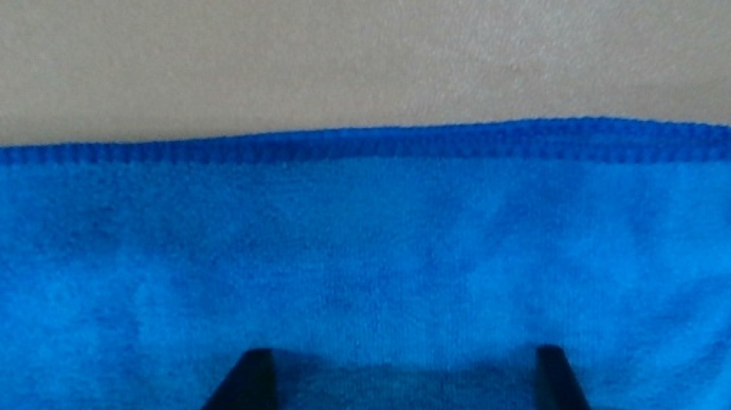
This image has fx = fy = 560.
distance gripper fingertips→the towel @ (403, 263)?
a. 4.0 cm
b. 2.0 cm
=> a
